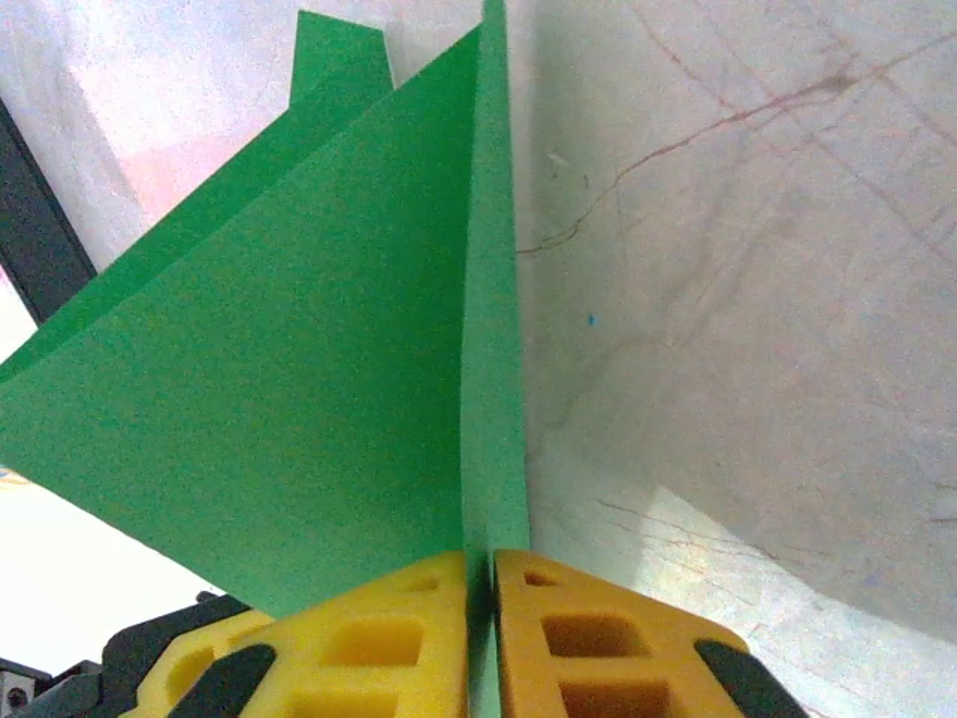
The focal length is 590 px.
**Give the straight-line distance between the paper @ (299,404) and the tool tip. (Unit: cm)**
Approx. 4 cm.

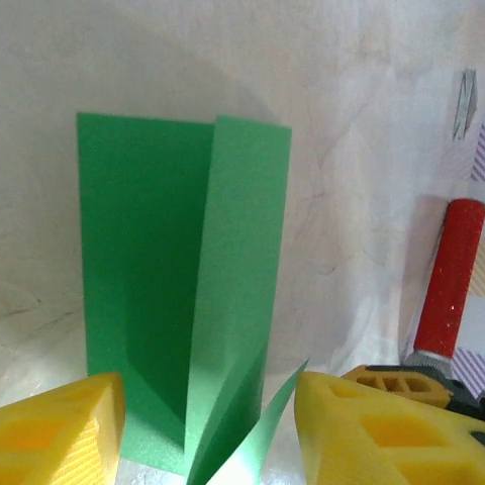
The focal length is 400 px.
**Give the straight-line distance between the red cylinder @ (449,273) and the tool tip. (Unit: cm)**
Approx. 45 cm.

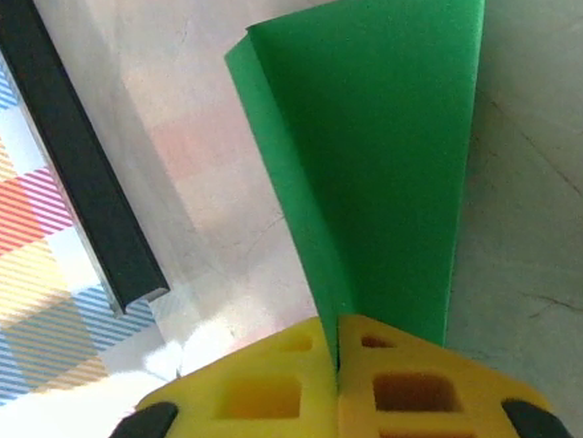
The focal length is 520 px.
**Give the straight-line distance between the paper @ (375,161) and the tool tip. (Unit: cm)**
Approx. 3 cm.

